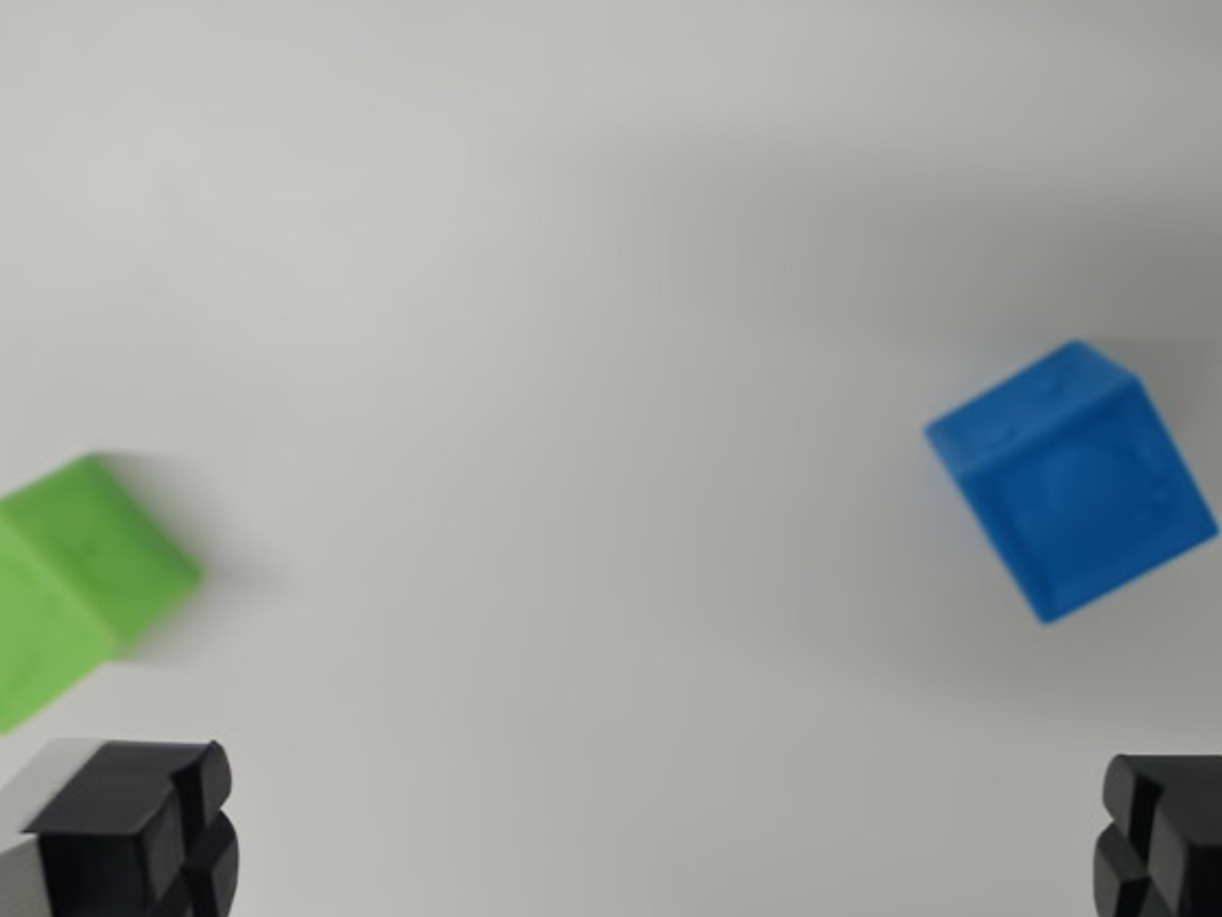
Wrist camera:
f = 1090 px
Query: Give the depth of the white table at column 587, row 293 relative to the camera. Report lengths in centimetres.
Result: Approx. 34 centimetres.
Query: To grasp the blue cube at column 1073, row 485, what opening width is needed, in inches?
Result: Approx. 2 inches.
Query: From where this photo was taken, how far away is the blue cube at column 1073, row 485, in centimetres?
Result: Approx. 30 centimetres.
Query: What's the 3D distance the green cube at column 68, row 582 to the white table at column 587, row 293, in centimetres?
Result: Approx. 17 centimetres.
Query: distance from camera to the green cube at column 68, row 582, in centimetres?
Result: Approx. 32 centimetres.
